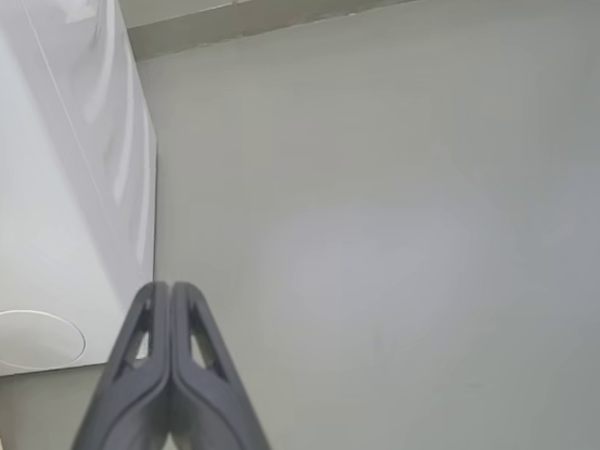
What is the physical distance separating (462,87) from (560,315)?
39.2 cm

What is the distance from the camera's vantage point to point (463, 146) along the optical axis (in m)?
0.736

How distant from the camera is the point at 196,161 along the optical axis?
0.761 metres

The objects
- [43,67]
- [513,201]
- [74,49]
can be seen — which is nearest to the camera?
[43,67]

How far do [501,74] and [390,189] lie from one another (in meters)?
0.288

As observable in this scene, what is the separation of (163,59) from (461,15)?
20.63 inches

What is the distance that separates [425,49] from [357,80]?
0.427 ft

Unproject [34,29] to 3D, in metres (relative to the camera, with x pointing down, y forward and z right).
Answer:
(-0.129, 0.316, -0.170)

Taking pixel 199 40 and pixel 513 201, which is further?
pixel 199 40

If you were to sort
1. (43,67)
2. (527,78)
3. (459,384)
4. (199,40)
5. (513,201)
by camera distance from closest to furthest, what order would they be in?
1. (43,67)
2. (459,384)
3. (513,201)
4. (527,78)
5. (199,40)

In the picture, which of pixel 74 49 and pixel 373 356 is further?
pixel 373 356

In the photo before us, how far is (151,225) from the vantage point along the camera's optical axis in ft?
1.995

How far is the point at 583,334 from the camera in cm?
53.9

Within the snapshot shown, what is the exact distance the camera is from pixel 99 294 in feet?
1.434

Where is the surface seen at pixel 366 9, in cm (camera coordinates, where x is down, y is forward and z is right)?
(-39.0, 101.4, 11.6)

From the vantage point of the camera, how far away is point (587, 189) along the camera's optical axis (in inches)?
26.32

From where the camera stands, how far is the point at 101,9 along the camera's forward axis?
50.6cm

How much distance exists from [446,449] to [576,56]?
63.0 cm

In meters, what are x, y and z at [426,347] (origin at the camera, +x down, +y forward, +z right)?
(0.111, 0.535, 0.110)

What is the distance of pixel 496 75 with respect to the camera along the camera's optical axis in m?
0.849

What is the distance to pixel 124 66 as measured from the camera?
0.580 m

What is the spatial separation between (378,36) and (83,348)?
0.741 metres

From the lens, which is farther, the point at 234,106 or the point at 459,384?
the point at 234,106
